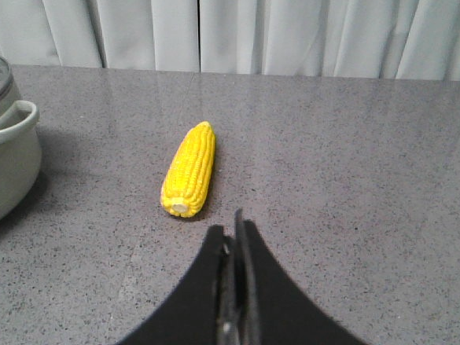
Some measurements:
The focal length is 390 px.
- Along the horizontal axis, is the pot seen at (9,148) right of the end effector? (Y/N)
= N
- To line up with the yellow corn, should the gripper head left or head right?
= left
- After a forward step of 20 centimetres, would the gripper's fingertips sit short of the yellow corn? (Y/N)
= Y
